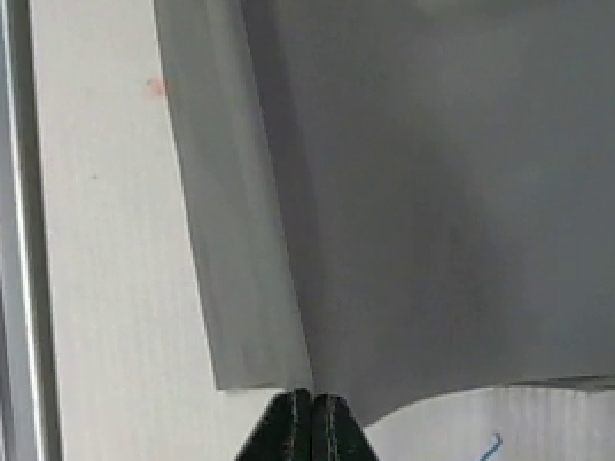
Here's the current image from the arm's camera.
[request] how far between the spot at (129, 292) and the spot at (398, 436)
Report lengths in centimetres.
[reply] About 9.0 centimetres.
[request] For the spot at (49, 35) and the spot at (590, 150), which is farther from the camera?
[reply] The spot at (49, 35).
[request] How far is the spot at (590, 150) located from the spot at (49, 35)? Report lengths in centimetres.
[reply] About 16.1 centimetres.
